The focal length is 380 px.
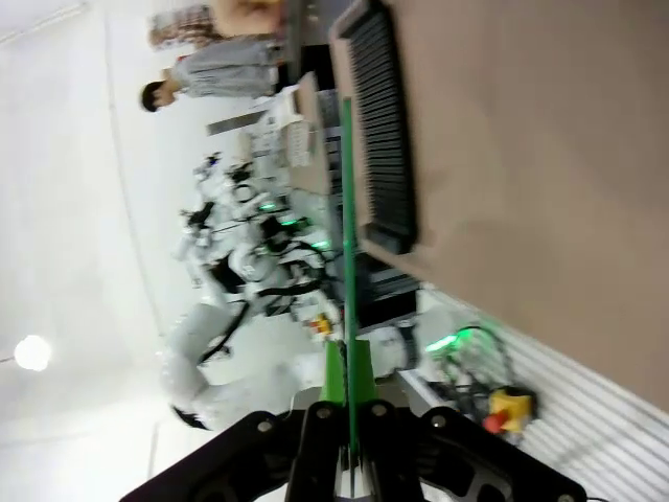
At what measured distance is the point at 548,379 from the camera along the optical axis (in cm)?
61.1

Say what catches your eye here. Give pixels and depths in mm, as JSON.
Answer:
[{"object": "board", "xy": [381, 126], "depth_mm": 691}]

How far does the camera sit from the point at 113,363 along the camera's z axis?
4477 millimetres

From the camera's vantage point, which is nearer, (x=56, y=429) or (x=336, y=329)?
(x=336, y=329)

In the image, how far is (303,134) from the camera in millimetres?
1925

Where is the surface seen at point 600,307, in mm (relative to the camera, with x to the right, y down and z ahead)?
(280, 50, 328)

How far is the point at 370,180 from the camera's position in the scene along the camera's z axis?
31.39 inches

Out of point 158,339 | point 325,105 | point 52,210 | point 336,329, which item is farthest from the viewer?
point 158,339

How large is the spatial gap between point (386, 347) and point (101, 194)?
4365 millimetres

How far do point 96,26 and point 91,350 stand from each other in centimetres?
419.6

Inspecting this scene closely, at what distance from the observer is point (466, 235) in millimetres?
551

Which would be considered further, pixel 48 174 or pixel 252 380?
pixel 48 174

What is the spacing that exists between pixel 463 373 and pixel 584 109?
71.5 cm

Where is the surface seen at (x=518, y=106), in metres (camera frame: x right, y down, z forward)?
(0.213, -0.179, 0.379)

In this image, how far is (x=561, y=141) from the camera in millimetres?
334

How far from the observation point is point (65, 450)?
298.4 cm

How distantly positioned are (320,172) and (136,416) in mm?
3661

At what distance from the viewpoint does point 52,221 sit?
12.191 ft
